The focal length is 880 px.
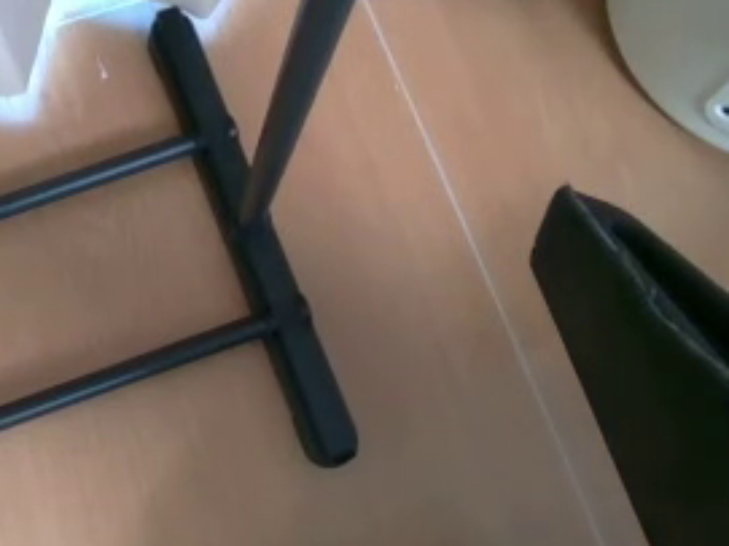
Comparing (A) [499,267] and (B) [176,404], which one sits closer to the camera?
(B) [176,404]

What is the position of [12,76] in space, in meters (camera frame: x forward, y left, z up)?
(0.678, 0.286, 0.162)

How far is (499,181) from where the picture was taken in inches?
32.27

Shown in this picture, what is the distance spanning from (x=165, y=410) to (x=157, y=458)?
39 mm

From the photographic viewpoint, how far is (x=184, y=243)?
2.425ft

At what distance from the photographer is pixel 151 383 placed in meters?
0.707

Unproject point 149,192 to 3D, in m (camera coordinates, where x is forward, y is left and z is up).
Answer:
(0.744, 0.185, 0.070)

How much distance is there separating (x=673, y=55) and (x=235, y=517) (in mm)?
523

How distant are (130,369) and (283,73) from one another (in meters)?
0.339

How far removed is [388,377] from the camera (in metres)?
0.754

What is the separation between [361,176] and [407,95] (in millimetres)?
90

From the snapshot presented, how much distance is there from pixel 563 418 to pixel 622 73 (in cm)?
32.4

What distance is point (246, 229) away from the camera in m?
0.712

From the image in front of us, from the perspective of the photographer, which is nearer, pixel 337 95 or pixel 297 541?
pixel 297 541

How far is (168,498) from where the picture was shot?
690 mm

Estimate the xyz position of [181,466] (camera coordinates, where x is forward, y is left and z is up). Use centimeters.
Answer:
(69.8, 14.7, -15.6)

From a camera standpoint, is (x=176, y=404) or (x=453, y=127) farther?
(x=453, y=127)

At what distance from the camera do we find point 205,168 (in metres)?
0.748

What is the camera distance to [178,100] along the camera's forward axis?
75.2cm

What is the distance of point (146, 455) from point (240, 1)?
421 mm

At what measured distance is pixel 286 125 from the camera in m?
0.499
